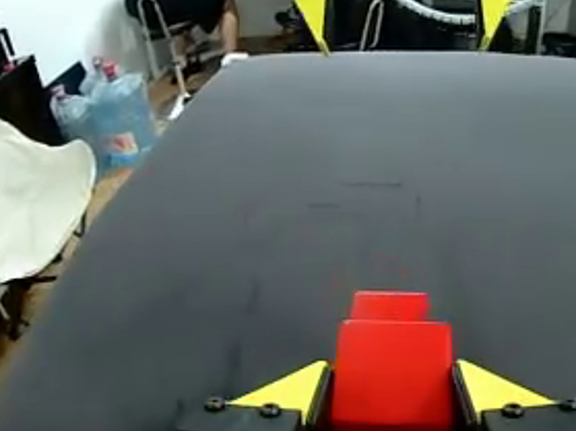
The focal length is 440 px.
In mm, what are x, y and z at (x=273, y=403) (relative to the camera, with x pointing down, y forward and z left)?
(40, 87, 5)

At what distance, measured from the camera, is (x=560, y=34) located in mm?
2206

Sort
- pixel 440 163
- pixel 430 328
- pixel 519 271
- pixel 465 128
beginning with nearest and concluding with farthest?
pixel 430 328 → pixel 519 271 → pixel 440 163 → pixel 465 128

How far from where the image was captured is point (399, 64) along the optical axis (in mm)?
636

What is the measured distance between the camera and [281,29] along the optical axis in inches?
107.19

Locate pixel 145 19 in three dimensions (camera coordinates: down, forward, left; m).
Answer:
(-0.979, 2.008, 0.782)

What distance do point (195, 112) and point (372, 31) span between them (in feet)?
4.67

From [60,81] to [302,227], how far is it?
220.9 centimetres

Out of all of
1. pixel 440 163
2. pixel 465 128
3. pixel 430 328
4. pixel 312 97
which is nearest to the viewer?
pixel 430 328

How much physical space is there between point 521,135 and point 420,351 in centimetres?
43.7

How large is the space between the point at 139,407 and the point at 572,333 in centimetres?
31.9

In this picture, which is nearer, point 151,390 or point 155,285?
point 151,390

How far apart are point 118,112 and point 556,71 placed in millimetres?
1796

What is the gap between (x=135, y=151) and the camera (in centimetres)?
200.2

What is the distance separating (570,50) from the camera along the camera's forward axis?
215.9 centimetres

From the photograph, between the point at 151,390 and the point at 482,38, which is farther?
the point at 151,390

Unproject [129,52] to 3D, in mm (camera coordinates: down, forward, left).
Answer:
(-1053, 2646, 1113)

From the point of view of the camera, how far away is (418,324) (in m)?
0.11

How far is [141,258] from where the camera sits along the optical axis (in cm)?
40.1

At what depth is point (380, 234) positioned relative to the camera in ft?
1.22

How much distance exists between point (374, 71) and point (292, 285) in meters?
0.41

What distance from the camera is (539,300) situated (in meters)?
0.28
